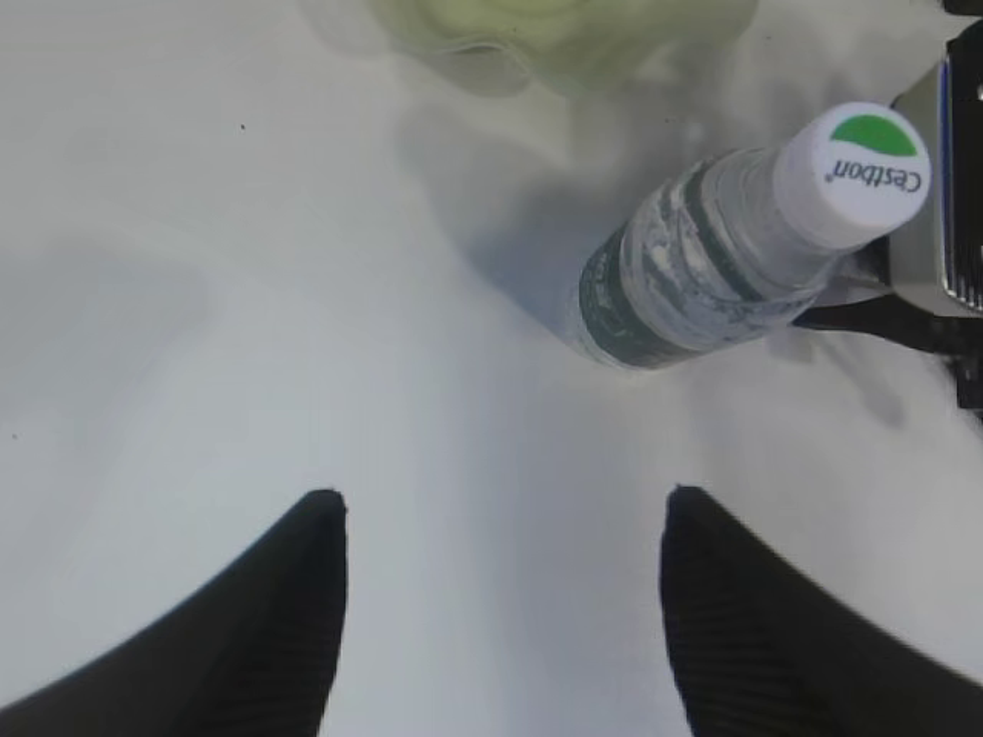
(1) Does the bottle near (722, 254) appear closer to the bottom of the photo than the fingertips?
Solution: No.
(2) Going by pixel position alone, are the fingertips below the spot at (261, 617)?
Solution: No.
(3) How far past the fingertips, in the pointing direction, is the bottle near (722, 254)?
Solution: Still 10.8cm.
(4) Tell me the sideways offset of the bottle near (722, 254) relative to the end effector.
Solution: 6.2cm right.
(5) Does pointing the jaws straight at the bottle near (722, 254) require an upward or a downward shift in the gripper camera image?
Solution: The gripper should go up.
